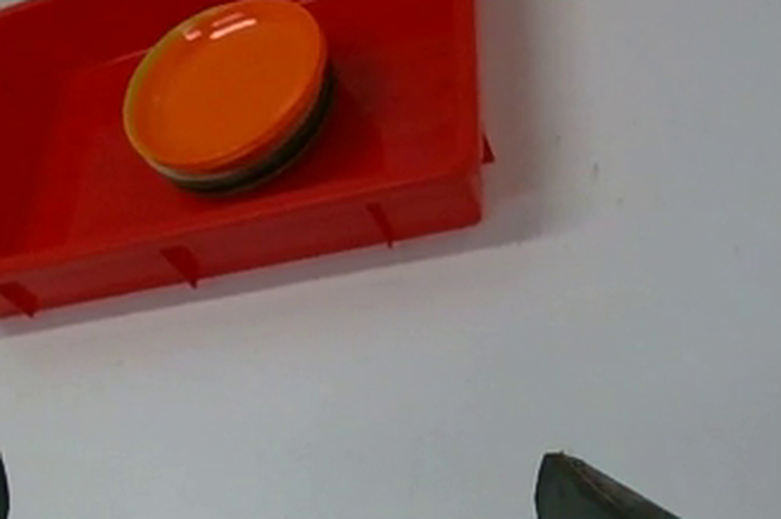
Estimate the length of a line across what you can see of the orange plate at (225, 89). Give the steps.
Actual size ≈ 15.5 cm
Edge pixels: (129, 138), (323, 41)
Size in pixels = √((323 - 129)² + (138 - 41)²) = 217 px
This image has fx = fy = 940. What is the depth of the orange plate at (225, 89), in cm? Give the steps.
Distance from the camera = focal length · actual size / size in pixels = 940 · 15.5 / 217 = 67.1 cm
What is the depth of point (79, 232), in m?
0.742
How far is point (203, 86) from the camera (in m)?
0.684
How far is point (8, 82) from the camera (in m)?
0.802
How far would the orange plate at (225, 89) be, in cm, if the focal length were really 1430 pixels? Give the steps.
Distance from the camera = focal length · actual size / size in pixels = 1430 · 15.5 / 217 = 102.1 cm
